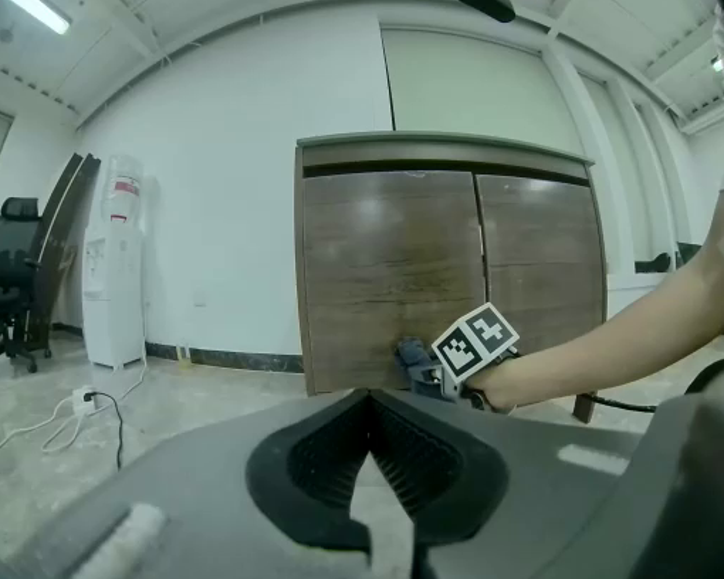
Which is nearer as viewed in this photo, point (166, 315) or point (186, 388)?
point (186, 388)

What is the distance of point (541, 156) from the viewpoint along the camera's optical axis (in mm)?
377

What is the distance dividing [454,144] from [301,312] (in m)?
0.485

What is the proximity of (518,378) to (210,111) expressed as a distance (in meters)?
1.866

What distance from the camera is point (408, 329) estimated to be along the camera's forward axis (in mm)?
408

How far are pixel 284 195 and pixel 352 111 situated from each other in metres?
0.580

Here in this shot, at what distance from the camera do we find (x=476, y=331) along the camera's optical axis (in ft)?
0.810

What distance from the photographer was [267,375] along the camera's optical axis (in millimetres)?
934

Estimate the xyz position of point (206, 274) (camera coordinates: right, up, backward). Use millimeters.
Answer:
(-821, 76, -985)

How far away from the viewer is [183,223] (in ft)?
3.225

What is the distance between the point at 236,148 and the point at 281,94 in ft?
1.379

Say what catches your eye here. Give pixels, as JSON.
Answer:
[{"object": "cloth", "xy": [117, 561]}, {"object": "white water dispenser", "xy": [114, 261]}]

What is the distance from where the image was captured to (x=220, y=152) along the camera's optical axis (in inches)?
37.73

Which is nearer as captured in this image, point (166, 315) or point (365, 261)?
point (365, 261)

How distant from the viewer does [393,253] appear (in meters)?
0.405

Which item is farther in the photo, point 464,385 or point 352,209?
point 352,209

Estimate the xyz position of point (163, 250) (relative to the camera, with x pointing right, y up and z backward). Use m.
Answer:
(-1.182, 0.229, -0.995)

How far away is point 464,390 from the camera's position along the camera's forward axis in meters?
0.274
